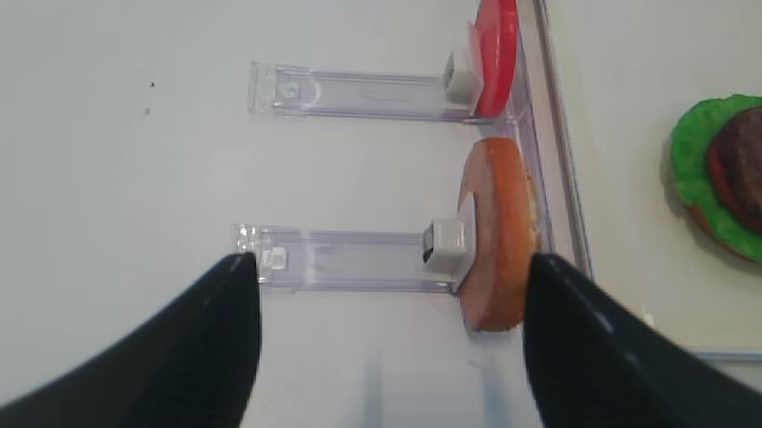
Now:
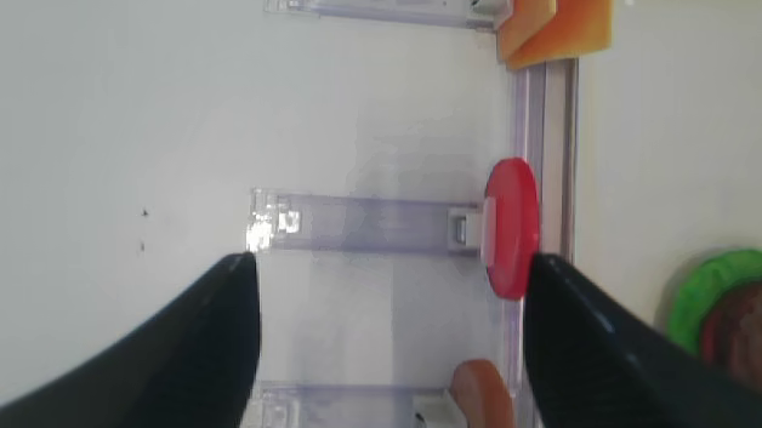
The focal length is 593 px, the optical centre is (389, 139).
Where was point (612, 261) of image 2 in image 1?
[605, 125]
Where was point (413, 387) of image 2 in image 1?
[419, 234]
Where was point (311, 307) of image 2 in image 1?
[311, 162]
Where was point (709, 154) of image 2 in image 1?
[676, 42]
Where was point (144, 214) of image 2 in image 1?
[155, 85]
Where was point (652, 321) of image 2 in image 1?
[659, 177]
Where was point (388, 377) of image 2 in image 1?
[393, 225]
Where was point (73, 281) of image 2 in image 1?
[80, 138]
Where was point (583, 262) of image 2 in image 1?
[577, 127]
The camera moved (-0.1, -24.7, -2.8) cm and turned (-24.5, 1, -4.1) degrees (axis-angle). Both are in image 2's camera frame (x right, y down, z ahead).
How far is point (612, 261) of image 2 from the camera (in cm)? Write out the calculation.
In image 1: (605, 125)
Lens distortion: small
Corrected for the turn = (605, 125) rotated by (24.5, -1, 4.1) degrees = (625, -129)
Disparity in y = -129 - 261 = -390 px
Pixels from centre = -129 - 139 = -268 px
Depth = (focal length * move down - pixels from centre * move ahead) / disparity = (593 * (-24.7) - (-268) * (-2.8)) / (-390) = (-14647.1 - 750.4) / (-390) = -15397.5 / (-390) = 39.5 cm
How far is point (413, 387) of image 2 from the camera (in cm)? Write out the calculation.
In image 1: (419, 234)
Lens distortion: small
Corrected for the turn = (419, 234) rotated by (24.5, -1, 4.1) degrees = (411, -22)
Disparity in y = -22 - 387 = -409 px
Pixels from centre = -22 - 139 = -161 px
Depth = (focal length * move down - pixels from centre * move ahead) / disparity = (593 * (-24.7) - (-161) * (-2.8)) / (-409) = (-14647.1 - 450.8) / (-409) = -15097.9 / (-409) = 36.9 cm
